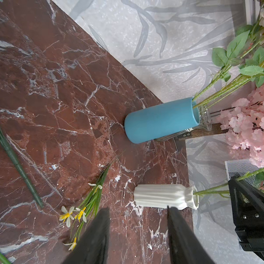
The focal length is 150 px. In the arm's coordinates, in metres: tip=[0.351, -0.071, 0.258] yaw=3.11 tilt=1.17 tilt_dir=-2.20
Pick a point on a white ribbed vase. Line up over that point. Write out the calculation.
White ribbed vase: pixel (160, 197)
Spot straight below the gripper: (13, 204)
Offset right in the image ≈ 0.282 m
Offset up in the image ≈ 0.009 m
Image right, in the arm's axes = (cos(yaw), sin(yaw)) = (cos(3.11), sin(3.11)) = (-1.000, 0.032)
Image up, in the arm's axes = (-sin(yaw), cos(yaw)) = (-0.032, -1.000)
Move = offset right * image right + offset up * image up = 0.282 * (-1.000, 0.032) + 0.009 * (-0.032, -1.000) = (-0.282, 0.000) m
Goal = tip + move = (0.351, -0.071) + (-0.282, 0.000) = (0.069, -0.071) m
Length of the move = sqrt((-0.282)^2 + 0.000^2) = 0.282 m
Lined up before the move (within 0.02 m)? 0.282 >= 0.02, so no
